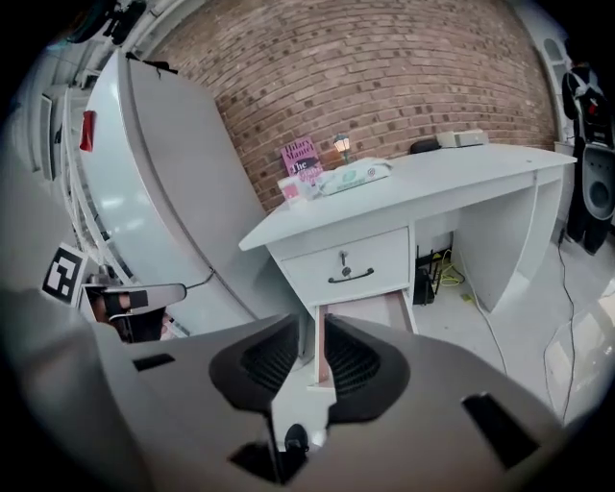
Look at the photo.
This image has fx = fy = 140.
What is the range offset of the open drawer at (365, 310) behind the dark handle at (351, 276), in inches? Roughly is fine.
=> Around 5 in deeper.
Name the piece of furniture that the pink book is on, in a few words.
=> the white desk
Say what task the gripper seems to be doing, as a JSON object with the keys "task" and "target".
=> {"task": "opening or closing a drawer", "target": "lower drawer of the white desk"}
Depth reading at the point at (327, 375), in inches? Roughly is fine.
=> The camera is 15 in from the point at (327, 375).
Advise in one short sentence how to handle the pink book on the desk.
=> Grip it firmly by its edges or spine and lift it gently so the cover and pages don't bend.
